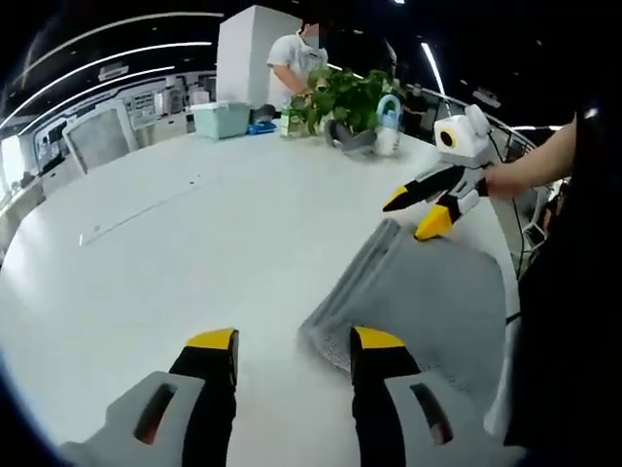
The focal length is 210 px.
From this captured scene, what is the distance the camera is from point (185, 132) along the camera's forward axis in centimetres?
194.4

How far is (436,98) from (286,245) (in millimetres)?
6235

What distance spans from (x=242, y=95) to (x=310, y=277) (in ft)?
10.921

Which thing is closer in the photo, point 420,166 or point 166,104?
point 420,166

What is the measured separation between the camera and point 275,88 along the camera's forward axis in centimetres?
117.4

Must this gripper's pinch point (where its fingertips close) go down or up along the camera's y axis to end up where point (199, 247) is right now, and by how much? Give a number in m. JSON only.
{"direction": "up", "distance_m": 0.038}

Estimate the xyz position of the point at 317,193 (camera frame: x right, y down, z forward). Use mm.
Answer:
(24, -71, 335)

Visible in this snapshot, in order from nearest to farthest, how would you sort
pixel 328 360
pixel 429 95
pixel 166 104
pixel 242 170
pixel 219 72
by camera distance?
pixel 328 360 → pixel 242 170 → pixel 166 104 → pixel 219 72 → pixel 429 95

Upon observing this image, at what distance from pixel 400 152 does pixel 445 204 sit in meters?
0.640

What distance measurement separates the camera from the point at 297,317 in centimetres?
16.0

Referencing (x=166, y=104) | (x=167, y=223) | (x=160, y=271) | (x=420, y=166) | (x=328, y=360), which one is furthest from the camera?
(x=166, y=104)

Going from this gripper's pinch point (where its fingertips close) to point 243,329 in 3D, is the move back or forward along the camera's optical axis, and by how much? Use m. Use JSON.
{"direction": "forward", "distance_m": 0.022}

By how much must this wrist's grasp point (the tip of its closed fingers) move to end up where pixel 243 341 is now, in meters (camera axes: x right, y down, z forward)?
(-0.042, 0.029, 0.014)

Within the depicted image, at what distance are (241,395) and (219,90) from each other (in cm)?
405.8

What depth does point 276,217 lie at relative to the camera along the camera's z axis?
0.269 metres

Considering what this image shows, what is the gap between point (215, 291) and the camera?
17.1cm

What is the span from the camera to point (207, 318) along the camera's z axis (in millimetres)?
149

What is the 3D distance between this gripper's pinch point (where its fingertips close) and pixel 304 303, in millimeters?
48

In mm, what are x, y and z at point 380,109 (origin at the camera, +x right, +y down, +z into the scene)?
(237, -386, 508)

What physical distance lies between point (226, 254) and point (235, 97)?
3433mm

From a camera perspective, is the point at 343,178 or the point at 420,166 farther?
the point at 420,166

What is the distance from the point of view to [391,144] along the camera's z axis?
0.566 metres

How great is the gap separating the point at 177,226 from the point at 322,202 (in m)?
0.212

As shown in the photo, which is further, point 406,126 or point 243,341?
point 406,126

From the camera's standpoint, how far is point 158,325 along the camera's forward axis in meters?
0.133

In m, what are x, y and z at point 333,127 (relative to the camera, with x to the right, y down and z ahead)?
(0.099, -0.343, 0.584)

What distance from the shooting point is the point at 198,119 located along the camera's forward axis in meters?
0.626
